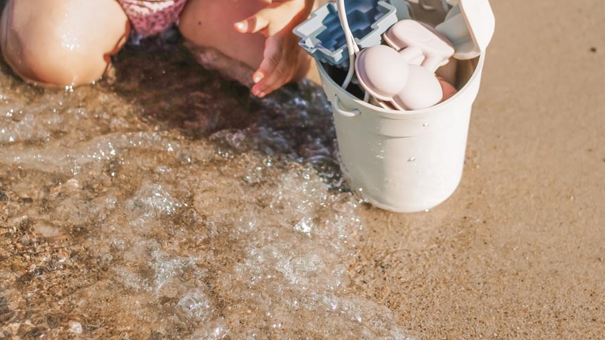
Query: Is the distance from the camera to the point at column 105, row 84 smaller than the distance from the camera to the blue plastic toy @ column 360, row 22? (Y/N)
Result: N
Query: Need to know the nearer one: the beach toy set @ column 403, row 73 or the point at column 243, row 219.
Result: the beach toy set @ column 403, row 73
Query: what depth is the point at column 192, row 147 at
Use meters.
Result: roughly 1.103 m
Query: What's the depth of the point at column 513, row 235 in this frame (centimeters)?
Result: roughly 103.2 cm
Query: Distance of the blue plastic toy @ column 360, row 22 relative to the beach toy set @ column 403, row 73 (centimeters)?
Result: roughly 9.5 cm
